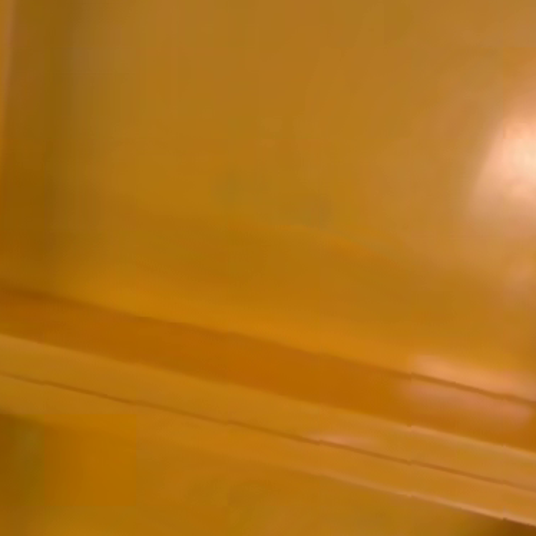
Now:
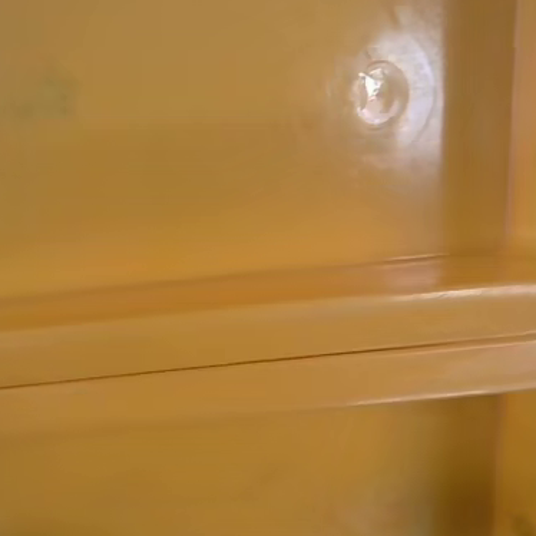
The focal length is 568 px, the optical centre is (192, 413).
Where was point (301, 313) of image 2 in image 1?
[462, 441]
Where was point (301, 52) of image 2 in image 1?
[513, 229]
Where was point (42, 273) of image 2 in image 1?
[257, 321]
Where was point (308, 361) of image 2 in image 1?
[453, 473]
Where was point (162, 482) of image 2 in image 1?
[282, 496]
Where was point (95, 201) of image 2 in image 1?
[318, 283]
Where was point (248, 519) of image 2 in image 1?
out of view
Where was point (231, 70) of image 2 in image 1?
[456, 225]
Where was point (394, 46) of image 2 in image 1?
out of view
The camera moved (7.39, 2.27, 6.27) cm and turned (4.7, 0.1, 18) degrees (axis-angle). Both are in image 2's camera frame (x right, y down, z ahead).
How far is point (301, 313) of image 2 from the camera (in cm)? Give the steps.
Same point in image 1: (462, 441)
Lens distortion: small
With the camera's turn undone = (462, 441) rotated by (-4.7, -0.1, -18) degrees = (464, 402)
Shift in x = 464 − 301 = 163 px
Pixels from centre = 464 − 192 = 272 px
Depth = (focal length × move right − pixels from centre × move ahead) / shift = (568 × 7.39 − 272 × 6.27) / 163 = (4197.52 − 1705.44) / 163 = 2492.08 / 163 = 15.3 cm
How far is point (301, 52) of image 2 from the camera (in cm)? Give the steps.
Same point in image 1: (513, 229)
Lens distortion: too large to triangulate
Estimated depth ≈ 19.0 cm
